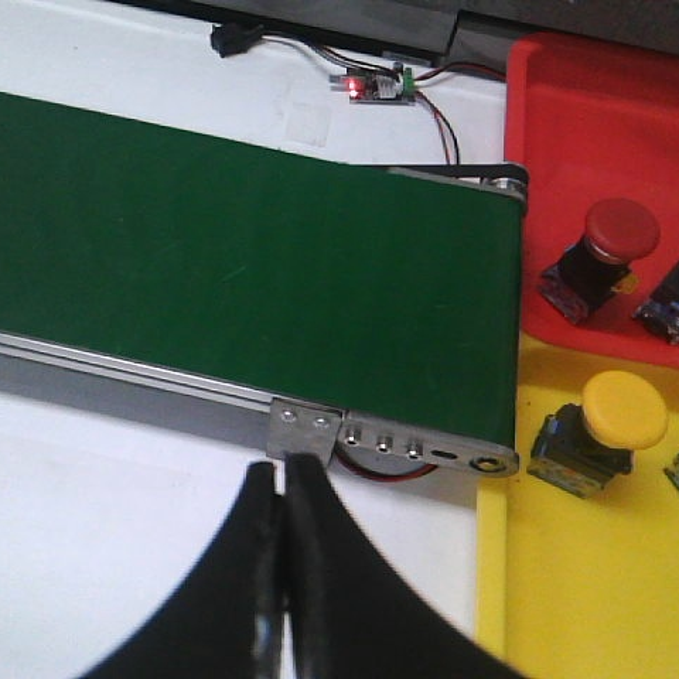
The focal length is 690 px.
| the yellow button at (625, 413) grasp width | 3.6 centimetres |
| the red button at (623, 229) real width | 3.6 centimetres |
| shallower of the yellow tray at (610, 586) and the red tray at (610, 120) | the yellow tray |
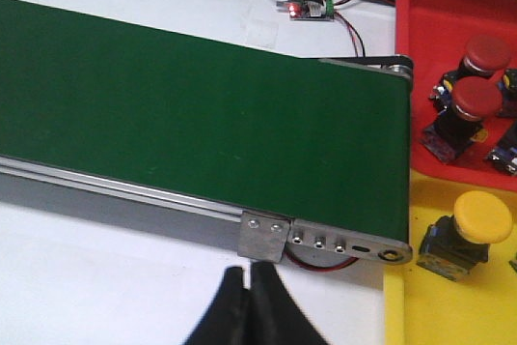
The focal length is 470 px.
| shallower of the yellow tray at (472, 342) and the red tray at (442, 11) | the yellow tray |
